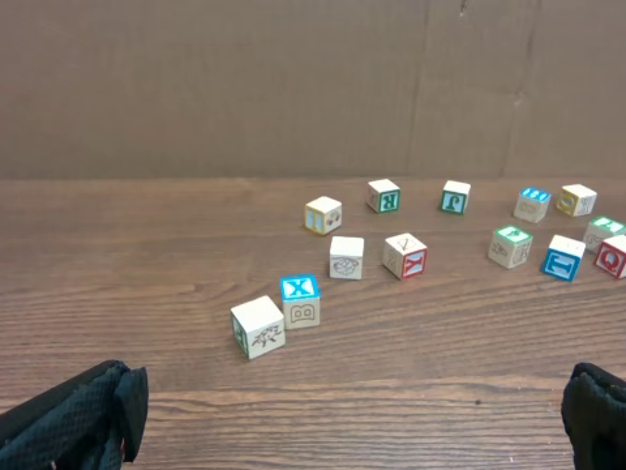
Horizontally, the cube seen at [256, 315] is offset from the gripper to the left.
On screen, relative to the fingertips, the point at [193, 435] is lower.
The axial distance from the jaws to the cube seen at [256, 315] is 187 mm.
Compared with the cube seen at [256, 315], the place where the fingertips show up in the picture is lower.
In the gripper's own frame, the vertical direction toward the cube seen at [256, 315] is down.
